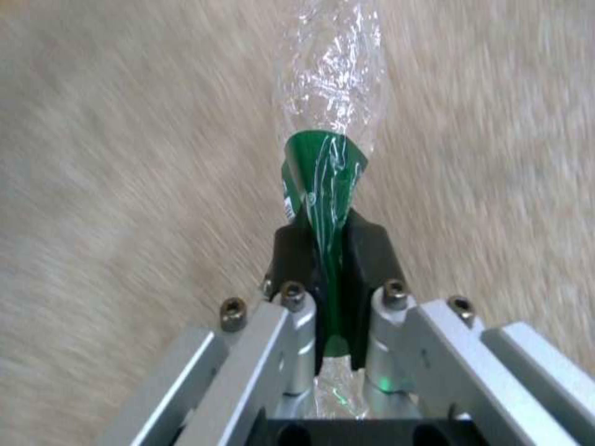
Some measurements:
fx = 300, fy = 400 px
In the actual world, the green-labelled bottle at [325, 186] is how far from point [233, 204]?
12.9 cm
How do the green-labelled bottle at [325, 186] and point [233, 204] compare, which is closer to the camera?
the green-labelled bottle at [325, 186]
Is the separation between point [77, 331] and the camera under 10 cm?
no
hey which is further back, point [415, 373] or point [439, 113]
point [439, 113]
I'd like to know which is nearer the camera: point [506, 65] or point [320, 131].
point [320, 131]
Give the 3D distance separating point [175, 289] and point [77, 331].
8.1 cm
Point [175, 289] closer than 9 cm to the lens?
no
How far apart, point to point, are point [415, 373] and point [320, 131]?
7.4 cm
